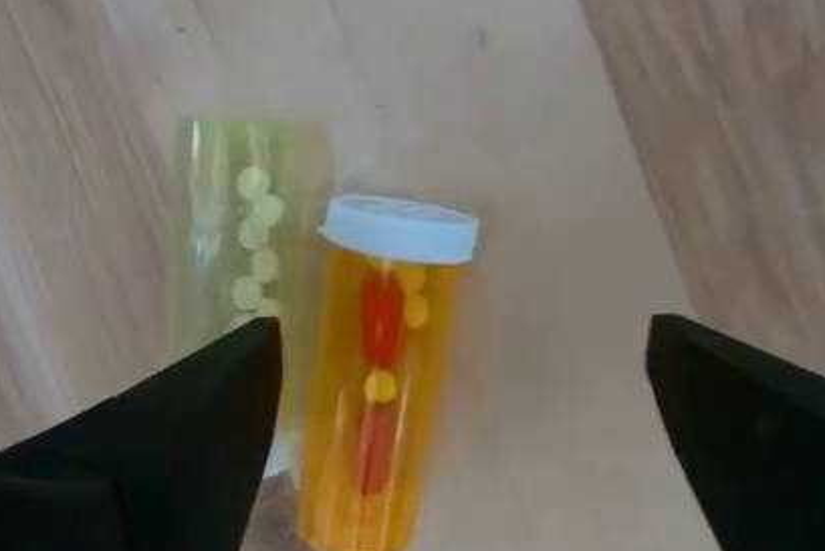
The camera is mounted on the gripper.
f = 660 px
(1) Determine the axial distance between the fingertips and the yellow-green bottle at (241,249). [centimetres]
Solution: 2.7
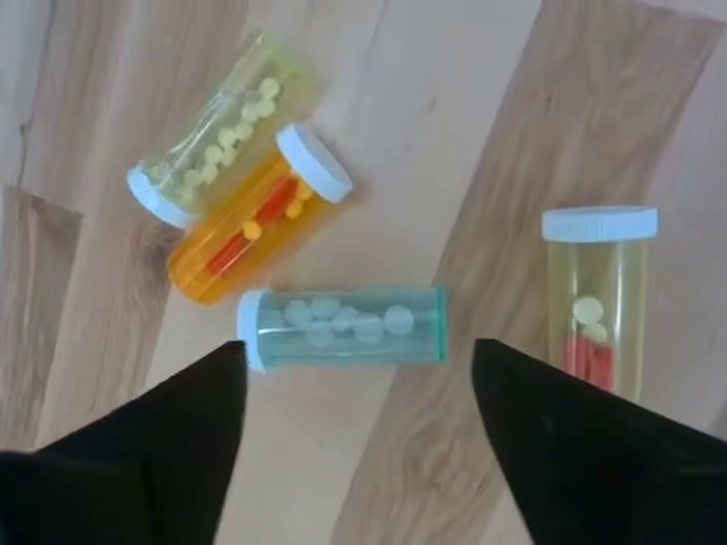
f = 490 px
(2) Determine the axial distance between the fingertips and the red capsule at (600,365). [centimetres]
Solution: 3.2
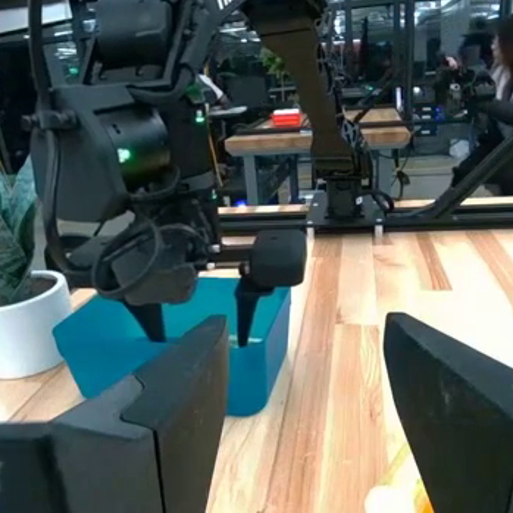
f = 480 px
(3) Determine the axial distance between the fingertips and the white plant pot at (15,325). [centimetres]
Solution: 29.0
